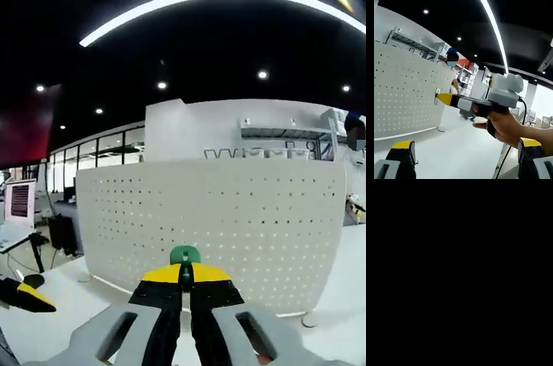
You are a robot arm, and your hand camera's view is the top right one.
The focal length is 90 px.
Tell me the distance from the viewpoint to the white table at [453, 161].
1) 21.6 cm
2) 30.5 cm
2
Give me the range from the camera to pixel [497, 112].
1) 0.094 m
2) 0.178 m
2
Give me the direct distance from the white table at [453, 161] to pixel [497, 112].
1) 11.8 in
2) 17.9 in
1
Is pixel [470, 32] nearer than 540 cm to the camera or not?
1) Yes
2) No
1
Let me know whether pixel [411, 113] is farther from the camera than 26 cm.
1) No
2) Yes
2
